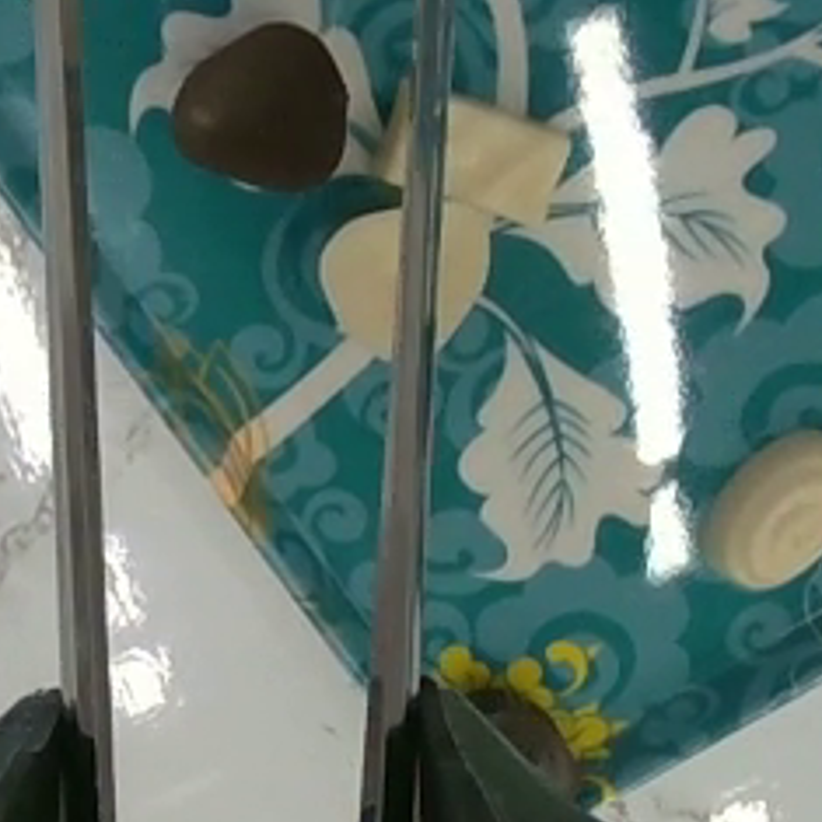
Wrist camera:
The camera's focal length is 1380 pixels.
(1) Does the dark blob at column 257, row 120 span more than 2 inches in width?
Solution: no
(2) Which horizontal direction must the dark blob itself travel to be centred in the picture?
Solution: right
